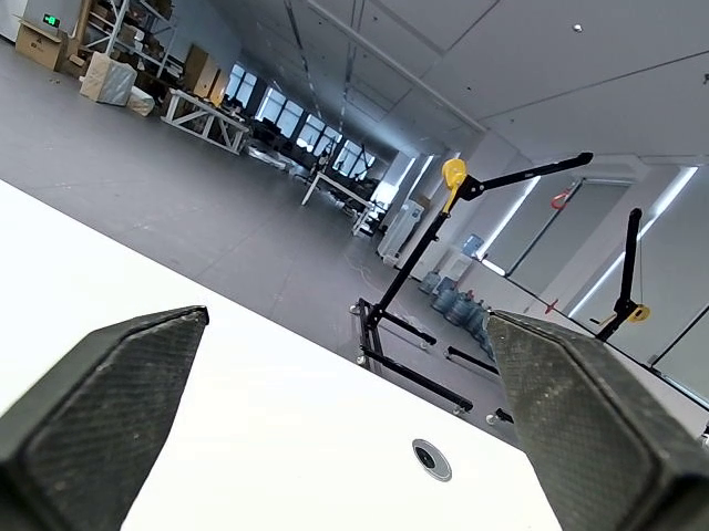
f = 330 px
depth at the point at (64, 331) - 11.6 inches
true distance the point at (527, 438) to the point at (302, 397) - 13.6 inches
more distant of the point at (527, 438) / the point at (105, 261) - the point at (105, 261)
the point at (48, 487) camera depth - 1.8 inches
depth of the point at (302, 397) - 15.4 inches
